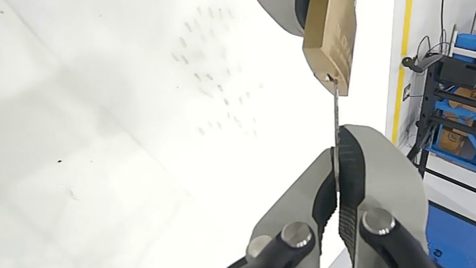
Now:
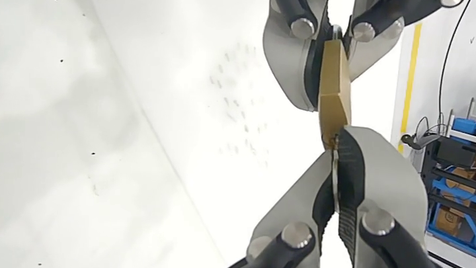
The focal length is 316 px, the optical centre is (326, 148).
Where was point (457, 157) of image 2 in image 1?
[460, 77]
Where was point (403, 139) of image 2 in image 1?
[404, 62]
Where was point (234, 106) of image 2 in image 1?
[207, 80]
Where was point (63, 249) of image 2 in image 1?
[57, 257]
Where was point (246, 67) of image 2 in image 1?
[214, 33]
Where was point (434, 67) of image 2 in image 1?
out of view
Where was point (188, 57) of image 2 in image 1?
[140, 36]
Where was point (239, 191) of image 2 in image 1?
[229, 165]
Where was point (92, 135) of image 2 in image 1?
[52, 145]
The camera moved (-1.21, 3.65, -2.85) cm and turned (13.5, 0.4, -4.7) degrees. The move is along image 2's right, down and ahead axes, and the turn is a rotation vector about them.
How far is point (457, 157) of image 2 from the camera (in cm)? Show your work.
Same point in image 1: (460, 77)
Lens distortion: small
With the camera's turn undone = (460, 77) rotated by (-13.5, -0.4, 4.7) degrees = (457, 163)
Shift in y = 163 - 157 = 6 px, too small to triangulate
Estimated depth ~ 237.5 cm
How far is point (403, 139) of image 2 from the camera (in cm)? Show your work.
Same point in image 1: (404, 62)
Lens distortion: small
With the camera's turn undone = (404, 62) rotated by (-13.5, -0.4, 4.7) degrees = (403, 145)
Shift in y = 145 - 139 = 6 px, too small to triangulate
Estimated depth ~ 231.8 cm
